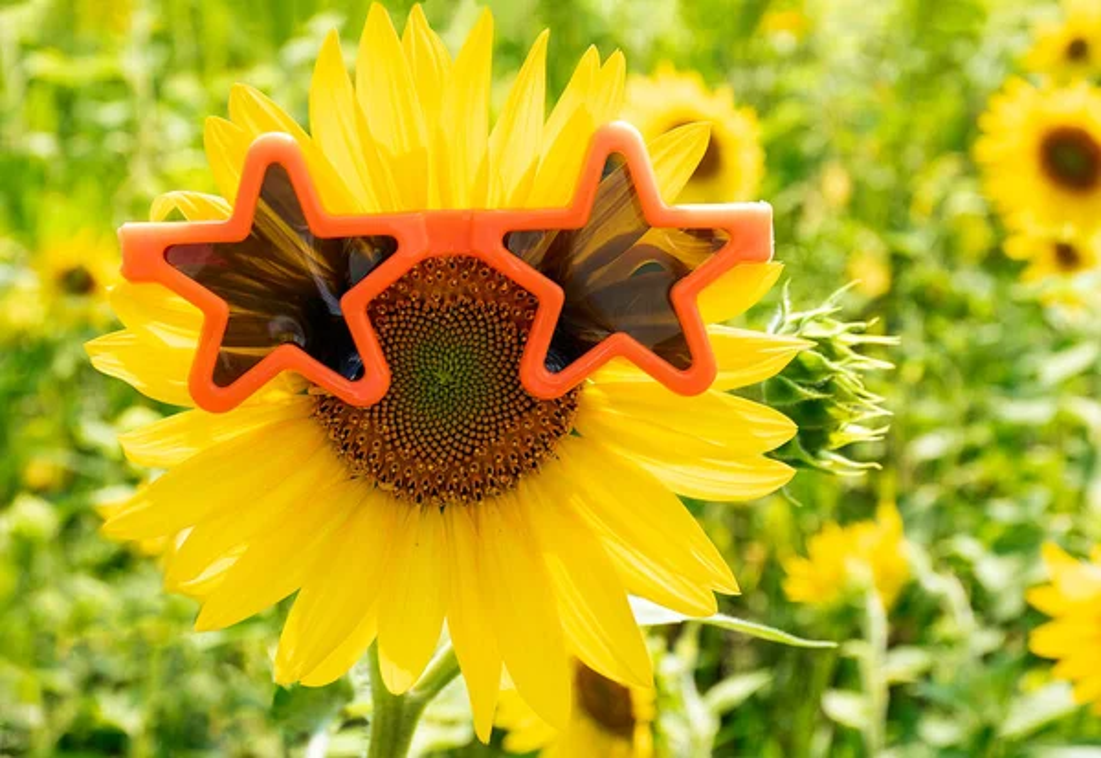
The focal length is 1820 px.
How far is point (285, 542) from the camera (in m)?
0.424
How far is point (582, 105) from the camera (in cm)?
40.0
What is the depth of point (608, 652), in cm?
41.8
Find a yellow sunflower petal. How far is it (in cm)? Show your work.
Position in the image: (523, 610)
Edge pixels: (496, 500), (556, 725)
Size in pixels = √((556 − 496)² + (725 − 500)²) = 233 px
Actual size ≈ 5.5 cm
Distance from the camera = focal length × actual size / size in pixels = 1820 × 5.5 / 233 = 43.0 cm
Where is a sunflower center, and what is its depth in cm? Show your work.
Position in the image: (450, 390)
Edge pixels: (428, 501), (474, 259)
Size in pixels = √((474 − 428)² + (501 − 259)²) = 246 px
Actual size ≈ 6.0 cm
Distance from the camera = focal length × actual size / size in pixels = 1820 × 6.0 / 246 = 44.4 cm
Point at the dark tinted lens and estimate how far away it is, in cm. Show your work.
Position in the image: (283, 285)
Edge pixels: (182, 245), (362, 362)
Size in pixels = √((362 − 182)² + (362 − 245)²) = 215 px
Actual size ≈ 4.8 cm
Distance from the camera = focal length × actual size / size in pixels = 1820 × 4.8 / 215 = 40.6 cm
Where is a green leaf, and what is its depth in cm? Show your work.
Position in the image: (722, 623)
Edge pixels: (632, 608), (835, 646)
Size in pixels = √((835 − 632)² + (646 − 608)²) = 207 px
Actual size ≈ 5.0 cm
Distance from the camera = focal length × actual size / size in pixels = 1820 × 5.0 / 207 = 44.0 cm
